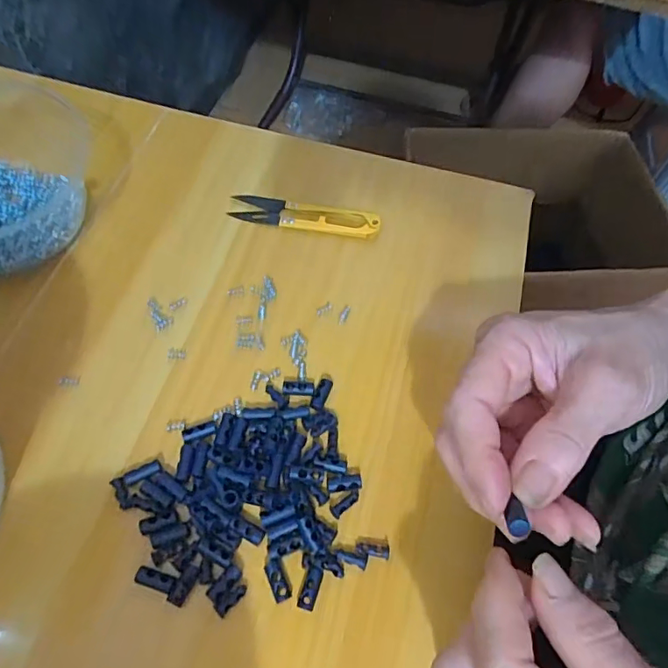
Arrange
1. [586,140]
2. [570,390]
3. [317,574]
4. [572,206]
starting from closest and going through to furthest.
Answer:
[570,390] < [317,574] < [586,140] < [572,206]

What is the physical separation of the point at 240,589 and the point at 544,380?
171mm

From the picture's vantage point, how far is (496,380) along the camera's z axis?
213mm

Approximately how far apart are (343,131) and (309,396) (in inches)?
35.00

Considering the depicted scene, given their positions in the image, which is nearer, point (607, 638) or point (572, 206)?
point (607, 638)

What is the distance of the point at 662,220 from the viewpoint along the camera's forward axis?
91.4 cm

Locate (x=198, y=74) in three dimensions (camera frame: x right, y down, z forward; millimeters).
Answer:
(-290, -554, 1101)

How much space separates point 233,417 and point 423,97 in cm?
127.2

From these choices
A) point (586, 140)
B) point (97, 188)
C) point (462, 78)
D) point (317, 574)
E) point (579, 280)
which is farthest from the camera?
point (462, 78)

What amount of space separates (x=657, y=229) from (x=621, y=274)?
385 millimetres

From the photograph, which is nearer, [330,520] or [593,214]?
[330,520]

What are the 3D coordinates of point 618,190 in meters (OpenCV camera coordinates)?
(0.483, -0.243, 0.874)

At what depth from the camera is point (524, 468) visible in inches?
7.92

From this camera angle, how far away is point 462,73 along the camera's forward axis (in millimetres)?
1259

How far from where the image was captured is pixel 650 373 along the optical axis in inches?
8.24

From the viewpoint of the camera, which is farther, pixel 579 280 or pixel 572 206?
pixel 572 206

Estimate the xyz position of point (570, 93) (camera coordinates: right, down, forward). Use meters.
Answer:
(0.410, -0.418, 0.894)

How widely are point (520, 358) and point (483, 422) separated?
35 millimetres

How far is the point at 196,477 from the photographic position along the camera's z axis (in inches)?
10.51

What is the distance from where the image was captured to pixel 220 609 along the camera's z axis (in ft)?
0.784

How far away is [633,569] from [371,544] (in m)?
0.165

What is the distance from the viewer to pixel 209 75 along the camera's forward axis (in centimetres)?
110.8

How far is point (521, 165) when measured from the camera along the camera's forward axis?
32.88 inches
